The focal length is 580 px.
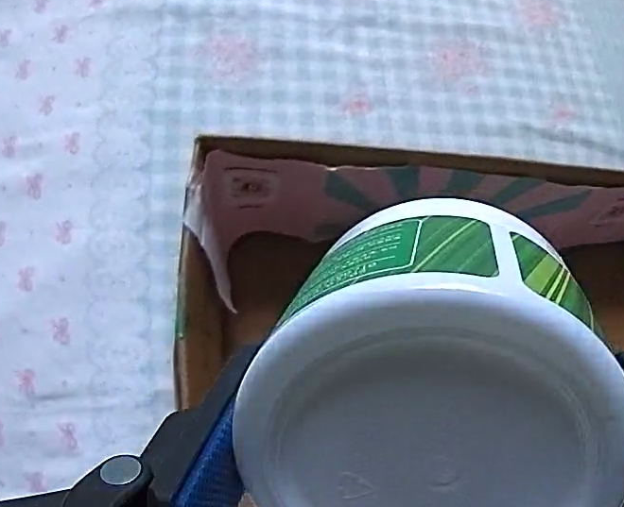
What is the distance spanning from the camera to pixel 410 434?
0.09 m

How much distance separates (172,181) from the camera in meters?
0.35

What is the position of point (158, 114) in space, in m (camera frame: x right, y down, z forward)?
(-0.103, -0.088, 0.366)

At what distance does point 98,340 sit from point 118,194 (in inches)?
3.52

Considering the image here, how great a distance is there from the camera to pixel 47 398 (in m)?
0.30

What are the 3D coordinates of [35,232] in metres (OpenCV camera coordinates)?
(-0.173, -0.010, 0.332)

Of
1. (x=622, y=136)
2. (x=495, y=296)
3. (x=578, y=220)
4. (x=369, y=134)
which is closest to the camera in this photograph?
(x=495, y=296)

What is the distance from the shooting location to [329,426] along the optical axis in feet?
0.31

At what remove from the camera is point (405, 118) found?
0.39m

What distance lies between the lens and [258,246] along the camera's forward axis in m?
0.34

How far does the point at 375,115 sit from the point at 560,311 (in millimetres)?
322

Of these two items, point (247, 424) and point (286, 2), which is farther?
point (286, 2)

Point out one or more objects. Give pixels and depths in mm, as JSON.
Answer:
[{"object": "green jar", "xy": [441, 386], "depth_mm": 87}]

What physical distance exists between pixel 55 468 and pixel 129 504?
262 millimetres

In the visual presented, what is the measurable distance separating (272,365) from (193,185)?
0.577 ft

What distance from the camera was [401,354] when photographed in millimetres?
86

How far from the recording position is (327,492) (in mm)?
97

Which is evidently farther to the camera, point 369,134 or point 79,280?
point 369,134
